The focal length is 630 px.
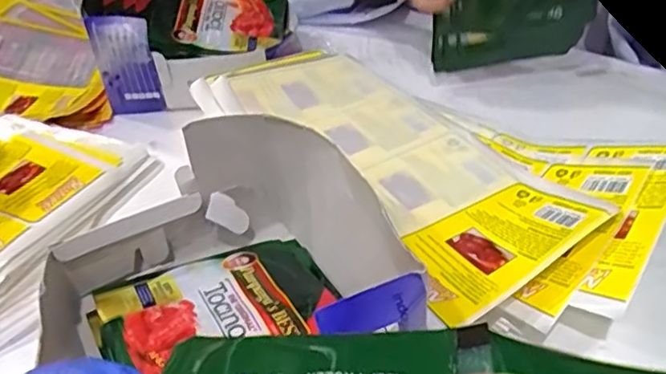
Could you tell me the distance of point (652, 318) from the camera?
42.4 cm

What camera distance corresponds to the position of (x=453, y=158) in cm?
52.1

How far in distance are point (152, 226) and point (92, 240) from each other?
0.135 ft

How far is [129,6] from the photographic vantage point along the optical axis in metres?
0.70

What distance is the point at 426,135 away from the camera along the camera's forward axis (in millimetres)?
543

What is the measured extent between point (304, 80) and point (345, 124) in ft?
0.30

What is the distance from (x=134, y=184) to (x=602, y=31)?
584 mm

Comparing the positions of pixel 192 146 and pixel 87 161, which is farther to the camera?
pixel 87 161

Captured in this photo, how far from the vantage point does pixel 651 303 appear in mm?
433

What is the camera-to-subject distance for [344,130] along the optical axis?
552 mm

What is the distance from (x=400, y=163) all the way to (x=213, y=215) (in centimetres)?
15.8

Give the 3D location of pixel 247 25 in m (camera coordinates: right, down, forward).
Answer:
(-0.098, -0.185, 0.719)

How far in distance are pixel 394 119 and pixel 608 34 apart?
366 mm

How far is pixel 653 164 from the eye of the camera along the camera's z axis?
45.0 cm

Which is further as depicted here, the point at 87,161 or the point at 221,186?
the point at 87,161

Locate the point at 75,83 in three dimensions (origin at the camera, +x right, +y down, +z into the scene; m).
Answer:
(-0.292, -0.117, 0.714)

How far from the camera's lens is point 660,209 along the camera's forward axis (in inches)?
16.48

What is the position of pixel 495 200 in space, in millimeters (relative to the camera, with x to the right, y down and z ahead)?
(122, 10, 473)

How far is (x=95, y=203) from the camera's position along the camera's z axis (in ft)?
1.74

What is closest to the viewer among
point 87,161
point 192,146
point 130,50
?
point 192,146

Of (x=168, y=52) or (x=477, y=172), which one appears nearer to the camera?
(x=477, y=172)

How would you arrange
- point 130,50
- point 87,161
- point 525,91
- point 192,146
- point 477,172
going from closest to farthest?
point 192,146
point 477,172
point 87,161
point 130,50
point 525,91

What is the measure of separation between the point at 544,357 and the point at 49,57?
2.350ft
